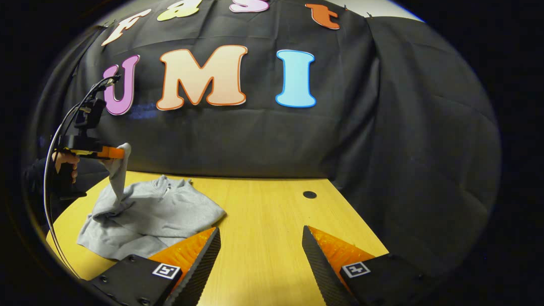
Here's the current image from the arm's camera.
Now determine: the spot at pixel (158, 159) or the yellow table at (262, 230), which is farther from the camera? That would be the spot at pixel (158, 159).
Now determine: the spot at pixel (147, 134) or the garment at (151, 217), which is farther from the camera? That would be the spot at pixel (147, 134).
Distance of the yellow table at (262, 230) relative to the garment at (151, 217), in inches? The distance is about 12.5 inches.
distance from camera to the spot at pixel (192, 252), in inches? Maybe 3.3 inches.
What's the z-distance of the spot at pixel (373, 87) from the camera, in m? 0.653 meters from the camera.
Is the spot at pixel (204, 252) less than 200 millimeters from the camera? Yes
